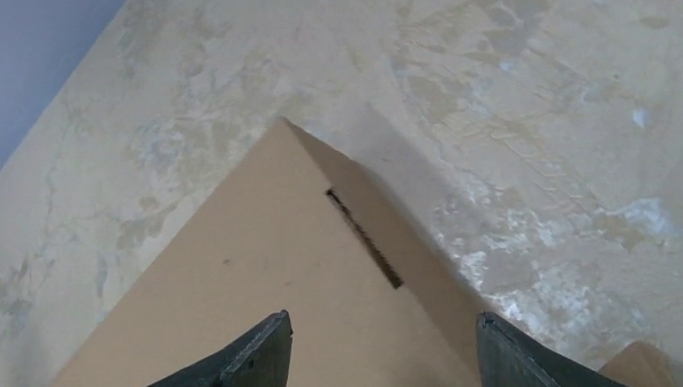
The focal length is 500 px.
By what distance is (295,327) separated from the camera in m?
0.208

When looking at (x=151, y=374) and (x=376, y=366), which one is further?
(x=151, y=374)

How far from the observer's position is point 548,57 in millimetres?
251

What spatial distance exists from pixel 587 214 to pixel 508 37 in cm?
11.2

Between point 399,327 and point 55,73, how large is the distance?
0.585 meters

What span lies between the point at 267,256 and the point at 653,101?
0.613 ft

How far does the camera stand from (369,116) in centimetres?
31.0

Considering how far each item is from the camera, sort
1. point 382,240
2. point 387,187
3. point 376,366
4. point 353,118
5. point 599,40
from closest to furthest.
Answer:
point 376,366 → point 382,240 → point 599,40 → point 387,187 → point 353,118

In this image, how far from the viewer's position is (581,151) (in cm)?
22.4

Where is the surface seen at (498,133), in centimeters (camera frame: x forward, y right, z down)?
(25.3, 8.1, -3.1)

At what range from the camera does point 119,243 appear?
0.428m

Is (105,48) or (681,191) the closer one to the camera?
(681,191)

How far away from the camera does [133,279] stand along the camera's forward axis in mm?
399

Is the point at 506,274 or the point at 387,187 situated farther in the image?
the point at 387,187

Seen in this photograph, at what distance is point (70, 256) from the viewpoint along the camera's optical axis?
467 mm

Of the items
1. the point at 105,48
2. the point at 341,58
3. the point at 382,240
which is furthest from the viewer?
the point at 105,48

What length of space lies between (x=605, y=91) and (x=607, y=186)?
0.157ft

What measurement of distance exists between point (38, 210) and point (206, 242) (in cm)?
36.6

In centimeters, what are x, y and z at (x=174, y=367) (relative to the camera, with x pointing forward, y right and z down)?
(24.4, -8.0, 8.4)

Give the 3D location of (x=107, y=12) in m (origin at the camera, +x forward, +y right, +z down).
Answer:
(0.600, -0.261, -0.203)

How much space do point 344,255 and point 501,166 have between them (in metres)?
0.097

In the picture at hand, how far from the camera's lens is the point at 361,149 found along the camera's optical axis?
0.305 m

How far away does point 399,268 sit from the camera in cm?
19.6
